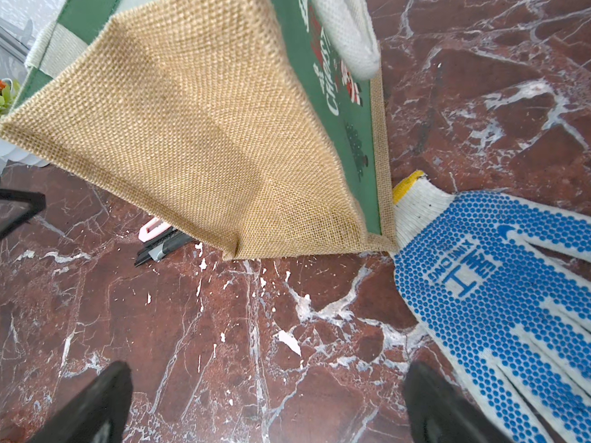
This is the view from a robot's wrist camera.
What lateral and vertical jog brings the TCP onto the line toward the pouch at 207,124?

Left 4.0 cm, up 3.9 cm

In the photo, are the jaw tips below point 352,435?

No

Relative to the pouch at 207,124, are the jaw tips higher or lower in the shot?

Lower

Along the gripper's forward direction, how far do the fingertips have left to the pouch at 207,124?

14.3 cm

